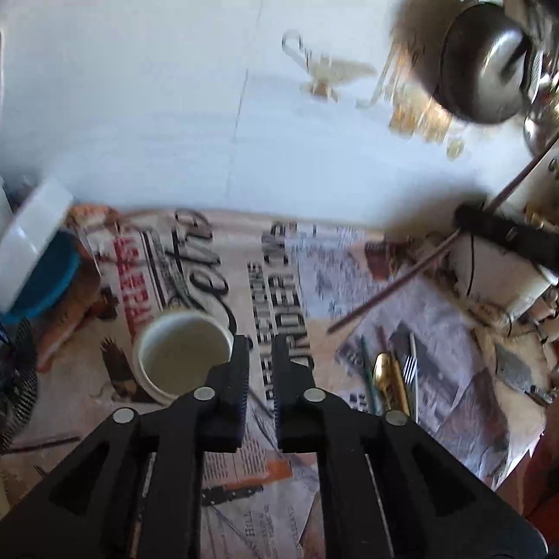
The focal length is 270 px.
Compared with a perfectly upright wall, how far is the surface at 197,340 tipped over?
about 39 deg
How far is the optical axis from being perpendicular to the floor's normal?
about 49 deg
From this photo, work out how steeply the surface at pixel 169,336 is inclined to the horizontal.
about 56 deg
